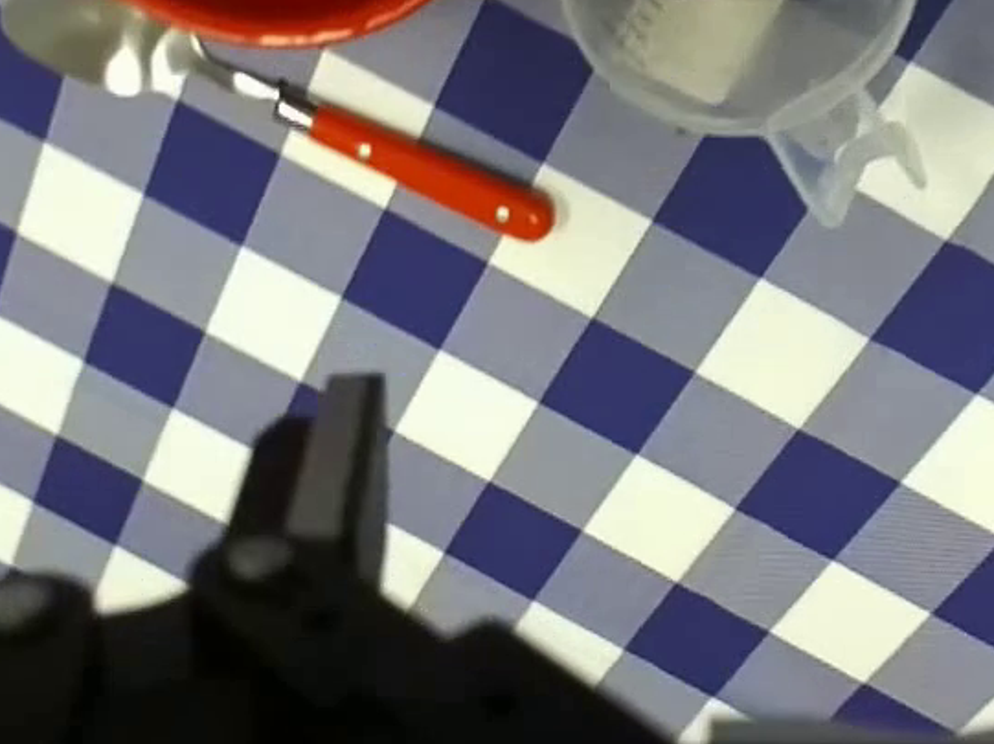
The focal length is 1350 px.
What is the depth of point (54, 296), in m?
0.52
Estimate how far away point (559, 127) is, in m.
0.43
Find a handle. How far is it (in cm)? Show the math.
Pixel: (441, 175)
Edge pixels: (310, 124), (551, 225)
Size in the image = sqrt((551 - 310)^2 + (225 - 124)^2) = 261 px
True size ≈ 8.6 cm
Depth = focal length * true size / size in the image = 1350 * 8.6 / 261 = 44.5 cm
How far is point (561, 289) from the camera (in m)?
0.46
